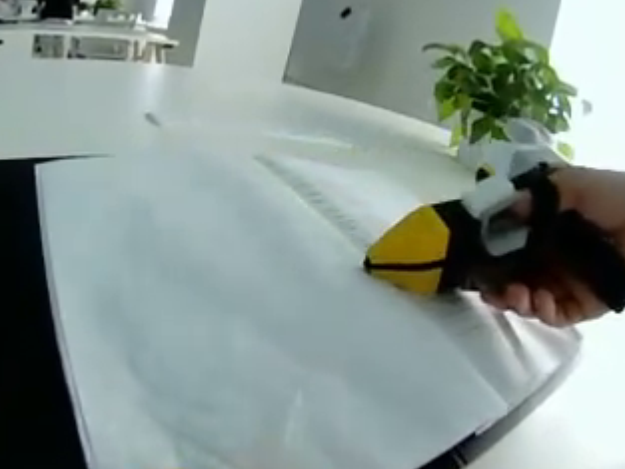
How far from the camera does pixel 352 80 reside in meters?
3.30

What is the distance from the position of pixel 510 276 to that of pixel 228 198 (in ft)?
0.64

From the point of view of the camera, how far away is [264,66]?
2.99 metres

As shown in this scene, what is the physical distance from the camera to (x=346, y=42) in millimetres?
3255

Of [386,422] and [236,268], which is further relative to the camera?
[236,268]

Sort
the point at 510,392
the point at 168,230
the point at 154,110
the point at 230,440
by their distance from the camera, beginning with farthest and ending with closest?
the point at 154,110 → the point at 168,230 → the point at 510,392 → the point at 230,440

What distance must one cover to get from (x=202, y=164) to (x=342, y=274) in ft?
0.53

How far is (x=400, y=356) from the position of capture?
7.64 inches

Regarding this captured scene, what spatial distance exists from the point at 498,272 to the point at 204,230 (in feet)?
0.59

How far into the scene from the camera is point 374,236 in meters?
0.30

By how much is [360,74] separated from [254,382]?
133.88 inches

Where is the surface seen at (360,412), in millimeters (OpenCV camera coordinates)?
(22, 69, 157)

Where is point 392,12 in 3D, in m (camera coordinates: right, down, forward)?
(0.726, -1.715, 2.948)

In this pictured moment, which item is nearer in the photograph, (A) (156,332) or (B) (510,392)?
(A) (156,332)

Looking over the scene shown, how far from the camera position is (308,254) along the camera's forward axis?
25.1cm

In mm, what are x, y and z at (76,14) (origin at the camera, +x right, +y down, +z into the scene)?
(-2379, -2570, 3694)

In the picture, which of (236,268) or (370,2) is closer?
(236,268)

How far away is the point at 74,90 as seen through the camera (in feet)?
1.71

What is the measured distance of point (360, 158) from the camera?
22.59 inches

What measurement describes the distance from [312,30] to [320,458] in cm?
390.6

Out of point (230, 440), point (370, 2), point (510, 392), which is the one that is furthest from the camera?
point (370, 2)

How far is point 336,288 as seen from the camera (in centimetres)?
22.7

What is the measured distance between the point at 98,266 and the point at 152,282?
0.096ft
